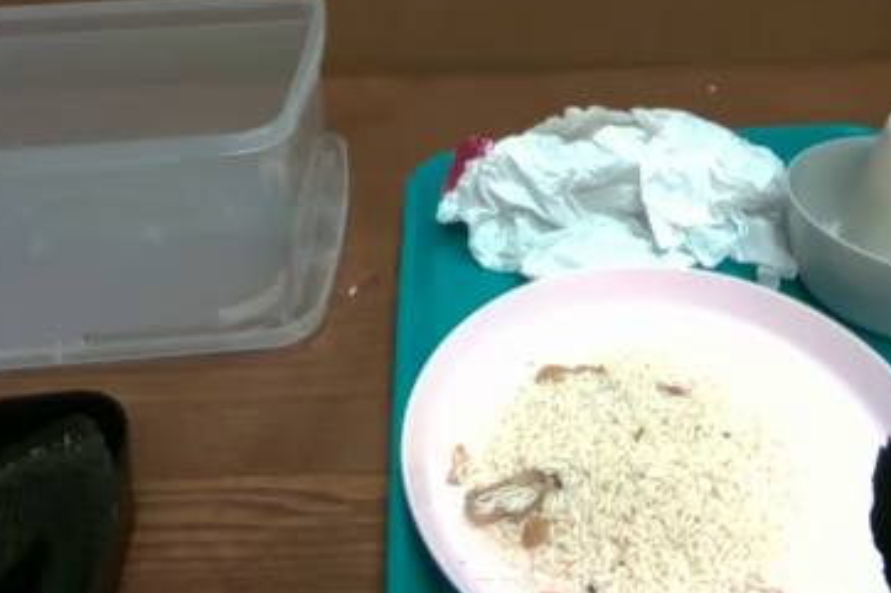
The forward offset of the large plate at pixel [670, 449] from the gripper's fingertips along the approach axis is 14.6 cm.
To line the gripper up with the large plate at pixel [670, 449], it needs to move 6.3 cm to the right.
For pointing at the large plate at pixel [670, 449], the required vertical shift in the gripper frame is down.
